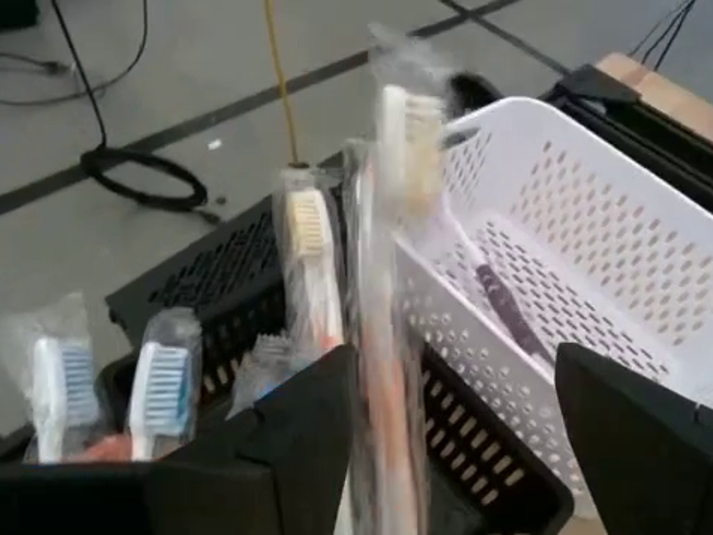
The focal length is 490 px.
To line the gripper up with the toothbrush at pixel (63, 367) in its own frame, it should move 12.4 centimeters left and 2.7 centimeters down.
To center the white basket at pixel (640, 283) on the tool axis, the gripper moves 12.8 centimeters right and 4.8 centimeters down.
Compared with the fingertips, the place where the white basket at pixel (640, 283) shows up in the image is higher.
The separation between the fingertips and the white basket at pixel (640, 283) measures 22.3 centimeters.
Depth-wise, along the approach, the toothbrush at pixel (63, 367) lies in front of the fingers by 4.1 centimeters.
